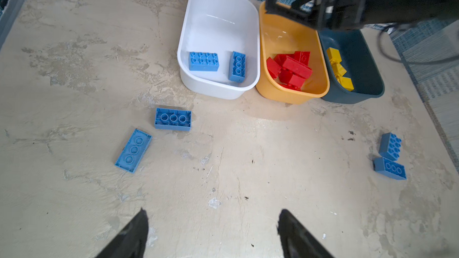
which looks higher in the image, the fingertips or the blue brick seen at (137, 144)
The blue brick seen at (137, 144) is higher in the image.
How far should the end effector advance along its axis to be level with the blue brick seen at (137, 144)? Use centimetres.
18.0 centimetres ahead.
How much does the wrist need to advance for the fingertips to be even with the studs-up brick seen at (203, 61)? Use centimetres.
31.4 centimetres forward.
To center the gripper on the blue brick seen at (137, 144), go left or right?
Left, I think.
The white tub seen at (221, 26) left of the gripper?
No.
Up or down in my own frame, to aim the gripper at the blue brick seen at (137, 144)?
It's down.
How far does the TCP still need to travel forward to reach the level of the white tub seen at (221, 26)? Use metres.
0.435 metres more.
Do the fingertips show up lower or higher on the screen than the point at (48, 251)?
The fingertips are higher in the image.
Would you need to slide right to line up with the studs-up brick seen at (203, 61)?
No.
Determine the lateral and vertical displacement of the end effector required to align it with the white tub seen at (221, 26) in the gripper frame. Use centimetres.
It's 2.8 centimetres right and 9.2 centimetres up in the gripper's frame.
